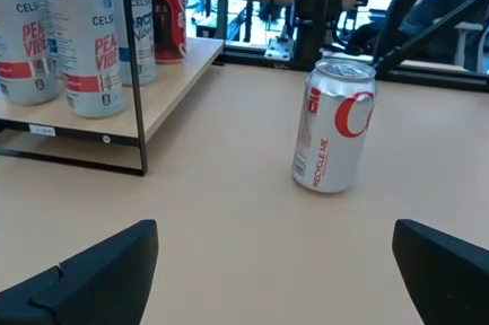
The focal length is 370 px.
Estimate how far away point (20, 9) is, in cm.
34.4
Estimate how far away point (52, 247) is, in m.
0.296
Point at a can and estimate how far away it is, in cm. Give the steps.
Location: (332, 141)
Edge pixels: (323, 193), (345, 58)
Apparent size = sqrt((345 - 323)^2 + (193 - 58)^2) = 137 px
Actual size ≈ 13.8 cm
Distance = focal length * actual size / apparent size = 370 * 13.8 / 137 = 37.3 cm
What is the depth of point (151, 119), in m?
0.400
